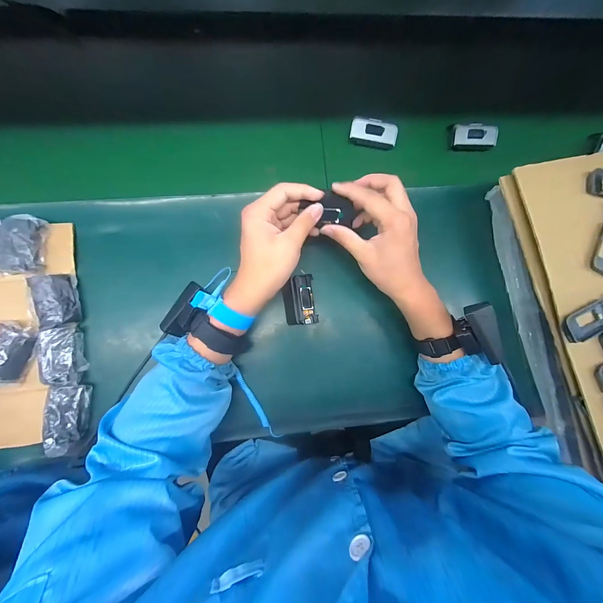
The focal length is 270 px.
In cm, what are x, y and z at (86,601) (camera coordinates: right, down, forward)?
(-14.7, 20.5, 18.2)

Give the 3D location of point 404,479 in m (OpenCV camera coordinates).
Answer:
(0.165, 0.287, 0.428)

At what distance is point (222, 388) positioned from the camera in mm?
327

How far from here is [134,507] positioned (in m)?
0.246

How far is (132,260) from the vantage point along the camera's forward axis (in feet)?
1.273

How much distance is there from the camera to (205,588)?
0.203 m

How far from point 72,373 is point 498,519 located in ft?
1.684

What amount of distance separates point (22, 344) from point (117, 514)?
0.850 feet

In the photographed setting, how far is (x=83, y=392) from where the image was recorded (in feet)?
1.150

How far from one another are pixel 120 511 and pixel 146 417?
0.082 m

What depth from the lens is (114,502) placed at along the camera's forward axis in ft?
0.790

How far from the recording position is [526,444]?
1.007 feet

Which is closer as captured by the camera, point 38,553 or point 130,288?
point 38,553

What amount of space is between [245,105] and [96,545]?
2.817 ft

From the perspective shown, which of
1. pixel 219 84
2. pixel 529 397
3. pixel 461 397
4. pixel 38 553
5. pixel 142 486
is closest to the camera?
pixel 38 553

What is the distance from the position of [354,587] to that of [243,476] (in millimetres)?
350

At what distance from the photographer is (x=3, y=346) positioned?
1.102 feet

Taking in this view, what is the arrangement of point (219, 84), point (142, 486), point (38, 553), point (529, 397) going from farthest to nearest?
point (219, 84), point (529, 397), point (142, 486), point (38, 553)

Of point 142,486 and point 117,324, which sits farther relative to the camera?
point 117,324

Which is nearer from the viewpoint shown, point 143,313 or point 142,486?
point 142,486

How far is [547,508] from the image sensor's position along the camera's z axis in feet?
0.814

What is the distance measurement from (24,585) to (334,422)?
31.1cm

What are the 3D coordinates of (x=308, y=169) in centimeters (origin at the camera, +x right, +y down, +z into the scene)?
(1.2, -21.5, 43.3)
